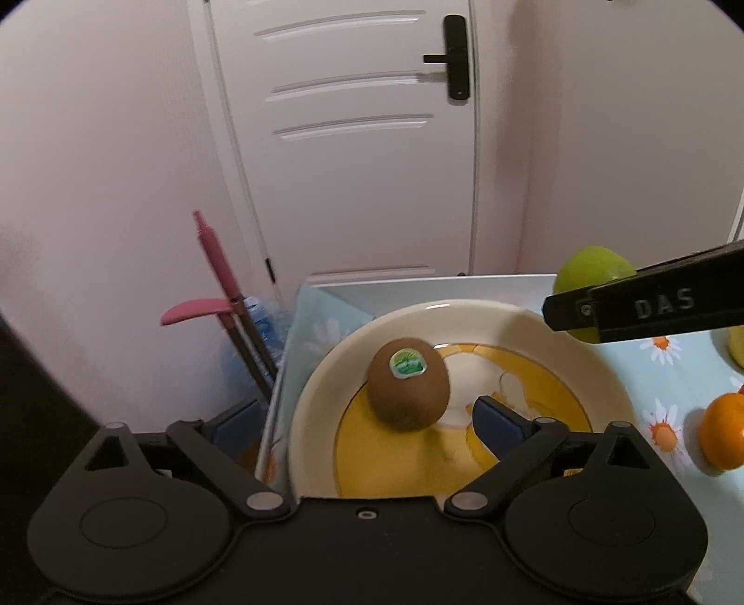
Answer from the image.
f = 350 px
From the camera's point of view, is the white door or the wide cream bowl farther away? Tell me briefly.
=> The white door, by depth.
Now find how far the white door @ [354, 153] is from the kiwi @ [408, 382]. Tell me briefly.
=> Straight line: 99.4 centimetres.
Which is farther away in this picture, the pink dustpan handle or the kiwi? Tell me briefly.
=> the pink dustpan handle
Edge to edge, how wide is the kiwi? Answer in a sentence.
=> My estimate is 4.8 centimetres.
